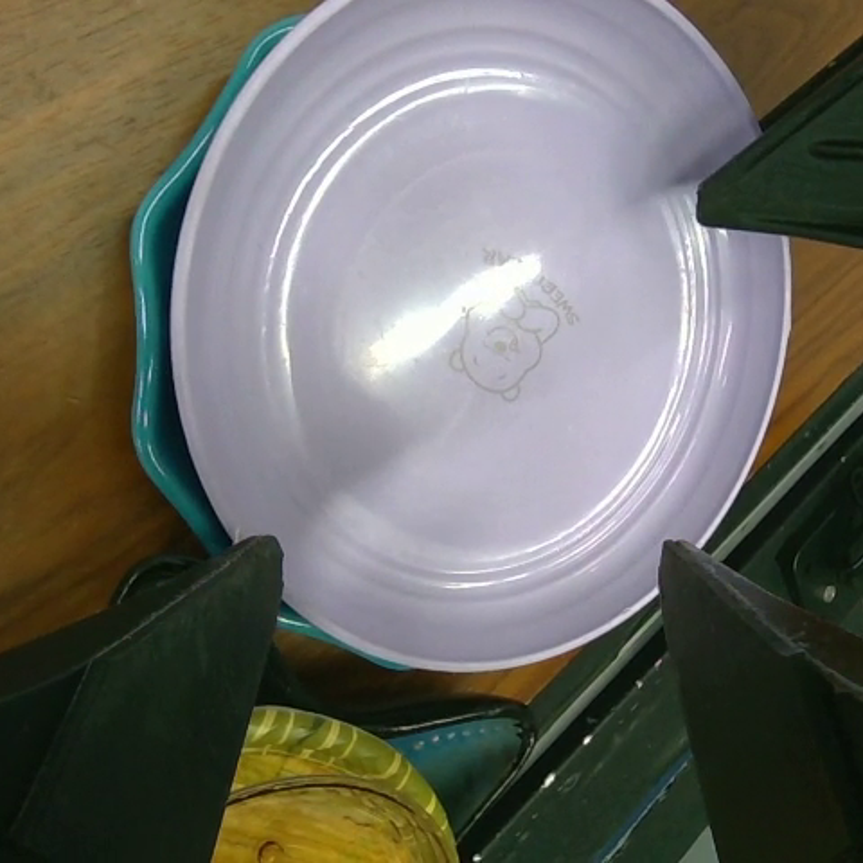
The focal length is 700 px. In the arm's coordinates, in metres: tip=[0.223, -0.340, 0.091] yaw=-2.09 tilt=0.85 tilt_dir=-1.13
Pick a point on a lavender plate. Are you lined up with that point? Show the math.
Lavender plate: pixel (479, 367)
Going straight down, the gripper lands at: (356, 491)
Offset right in the image ≈ 0.041 m
Offset up in the image ≈ 0.034 m
Image right, in the arm's axes = (cos(yaw), sin(yaw)) = (cos(-2.09), sin(-2.09)) = (-0.496, -0.868)
Image up, in the arm's axes = (-sin(yaw), cos(yaw)) = (0.868, -0.496)
Move = offset right × image right + offset up × image up = 0.041 × (-0.496, -0.868) + 0.034 × (0.868, -0.496) = (0.009, -0.052) m
Target = tip + move = (0.223, -0.340) + (0.009, -0.052) = (0.232, -0.392) m
Distance to move = √(0.009² + (-0.052)²) = 0.053 m
Lined up (within 0.02 m)? 0.053 ≥ 0.02, so no
